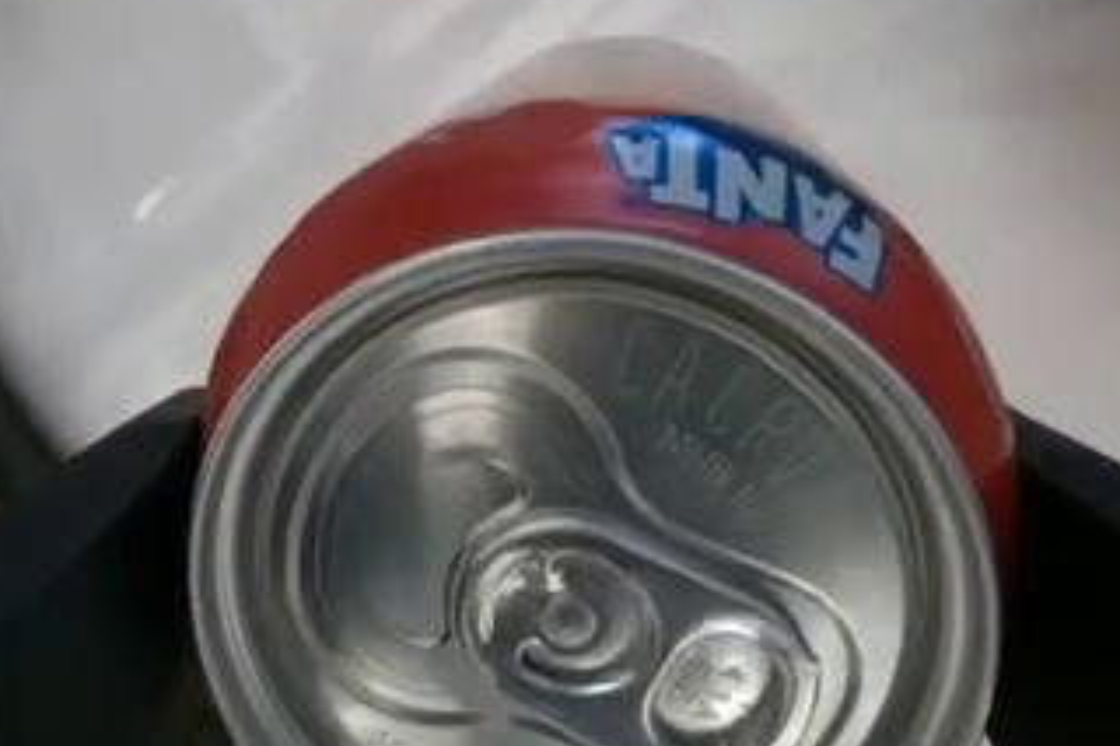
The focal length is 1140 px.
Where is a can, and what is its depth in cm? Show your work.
Location: (607, 485)
Edge pixels: (207, 459), (1008, 453)
Span in pixels = √((1008 - 207)² + (459 - 453)²) = 801 px
Actual span ≈ 5.6 cm
Distance = focal length · actual span / span in pixels = 1140 · 5.6 / 801 = 8.0 cm
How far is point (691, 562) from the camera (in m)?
0.077
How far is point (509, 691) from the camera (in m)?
0.079
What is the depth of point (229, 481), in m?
0.079
